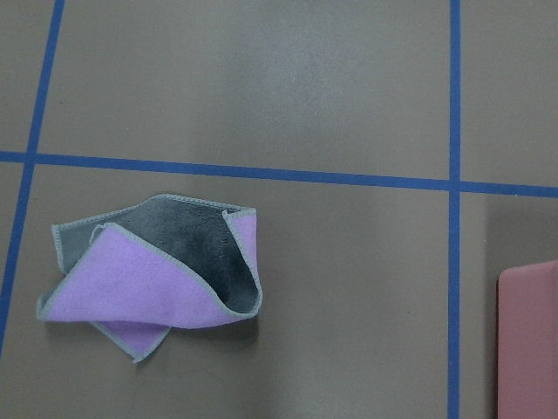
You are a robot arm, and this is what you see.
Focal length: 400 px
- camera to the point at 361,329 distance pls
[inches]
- I'd estimate 14.1 inches.
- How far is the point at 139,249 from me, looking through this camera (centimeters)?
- It's roughly 32.4 centimeters from the lens.
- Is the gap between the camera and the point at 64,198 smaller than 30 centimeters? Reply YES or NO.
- NO.
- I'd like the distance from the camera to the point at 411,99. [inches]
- It's roughly 15.4 inches from the lens.
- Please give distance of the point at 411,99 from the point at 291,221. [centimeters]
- I'd say 16.6 centimeters.
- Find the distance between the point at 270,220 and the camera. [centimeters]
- 37.4 centimeters, roughly.
